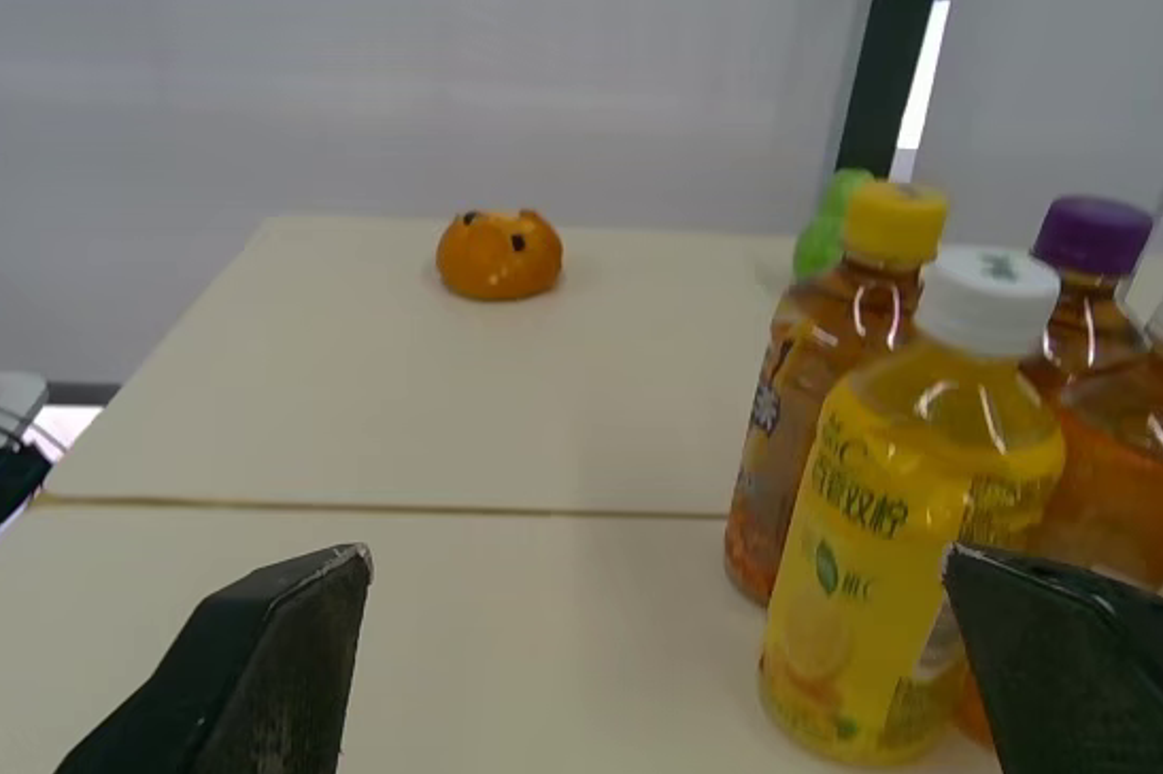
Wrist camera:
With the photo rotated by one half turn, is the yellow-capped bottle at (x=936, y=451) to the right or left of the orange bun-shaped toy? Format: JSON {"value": "left"}
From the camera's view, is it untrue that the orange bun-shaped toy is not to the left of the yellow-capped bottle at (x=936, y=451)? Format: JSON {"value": "yes"}
